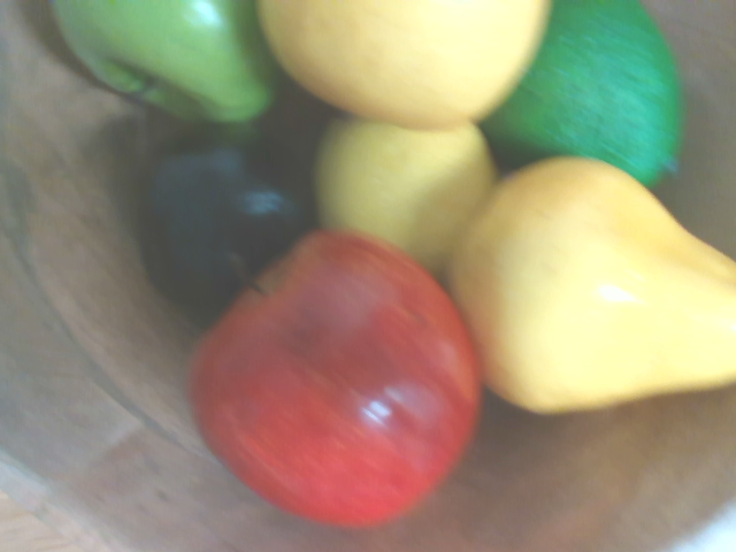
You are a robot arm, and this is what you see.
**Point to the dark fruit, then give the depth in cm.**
<220, 224>, 22.0 centimetres

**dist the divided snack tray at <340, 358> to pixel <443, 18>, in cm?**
no divided snack tray visible

